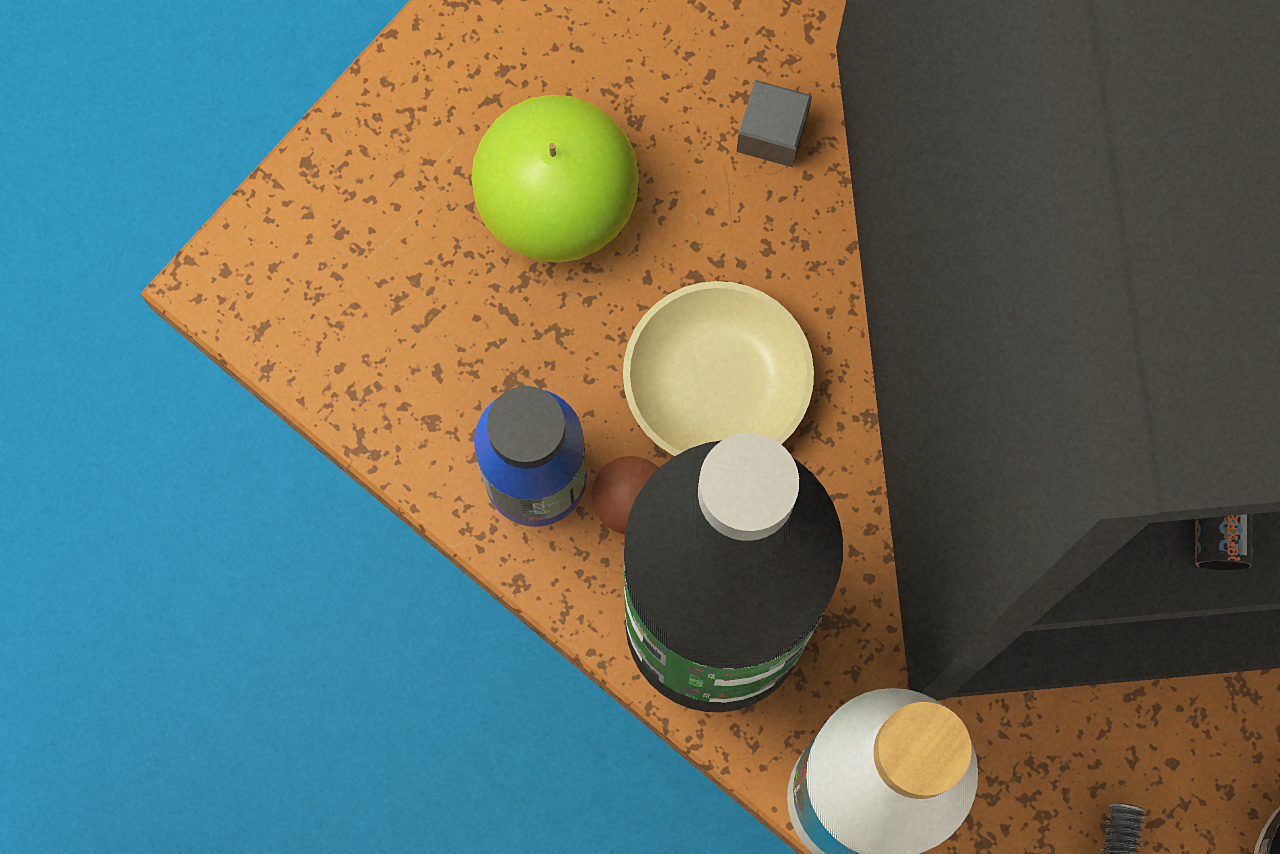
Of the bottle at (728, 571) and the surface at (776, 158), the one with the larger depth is the surface at (776, 158).
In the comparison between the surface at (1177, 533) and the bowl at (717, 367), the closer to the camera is the surface at (1177, 533).
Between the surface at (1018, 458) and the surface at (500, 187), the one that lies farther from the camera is the surface at (500, 187).
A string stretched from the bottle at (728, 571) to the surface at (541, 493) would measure nineteen centimetres.
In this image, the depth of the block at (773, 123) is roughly one hundred five centimetres.
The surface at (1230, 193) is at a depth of sixty-three centimetres.
